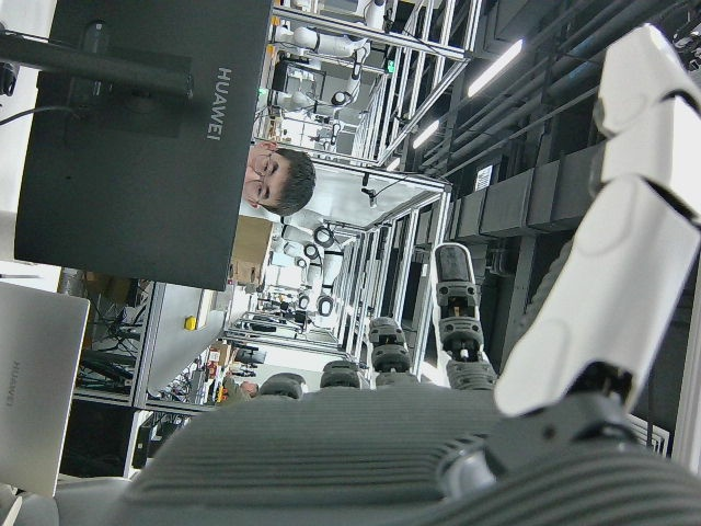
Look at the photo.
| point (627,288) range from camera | 91 mm |
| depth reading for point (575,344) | 92 mm |
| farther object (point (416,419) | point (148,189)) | Point (148,189) |
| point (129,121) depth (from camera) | 713 mm |
